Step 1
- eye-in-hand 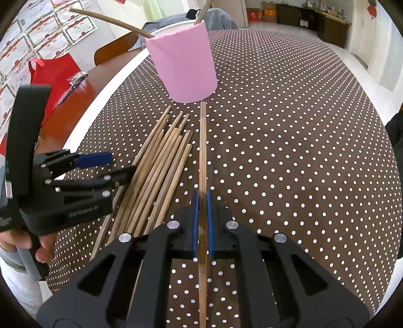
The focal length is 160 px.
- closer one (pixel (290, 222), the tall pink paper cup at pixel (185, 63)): Pixel (290, 222).
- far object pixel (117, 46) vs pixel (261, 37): Pixel (117, 46).
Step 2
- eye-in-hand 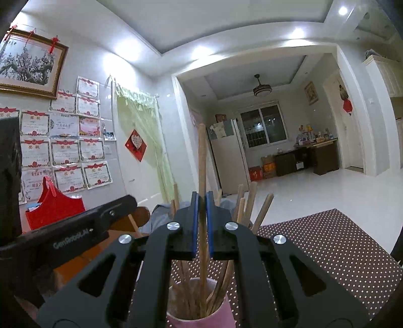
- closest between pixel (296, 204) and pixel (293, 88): Pixel (296, 204).
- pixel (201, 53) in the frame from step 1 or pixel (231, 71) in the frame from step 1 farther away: Pixel (231, 71) in the frame from step 1.
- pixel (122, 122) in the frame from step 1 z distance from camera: 239 millimetres.
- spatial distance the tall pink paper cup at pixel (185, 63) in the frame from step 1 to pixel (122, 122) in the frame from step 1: 145 millimetres.
